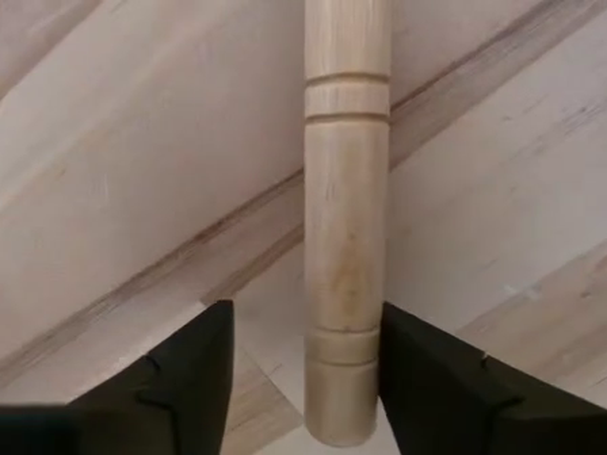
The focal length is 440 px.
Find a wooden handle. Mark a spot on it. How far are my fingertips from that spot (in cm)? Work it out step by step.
Where the fingertips would meet: at (304, 324), depth ~ 11.0 cm
Wooden handle: at (348, 34), depth ~ 8.1 cm
Ahead = object depth - fingertip depth = 8.1 - 11.0 = -2.9 cm
Right of the fingertips ~ 0.6 cm
Down from the fingertips ~ -5.9 cm
Total distance = sqrt(ahead**2 + right**2 + down**2) = sqrt((-2.9)**2 + 0.6**2 + (-5.9)**2) = 6.6 cm
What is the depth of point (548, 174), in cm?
10.0
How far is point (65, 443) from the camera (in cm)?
3.5
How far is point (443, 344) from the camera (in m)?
0.08
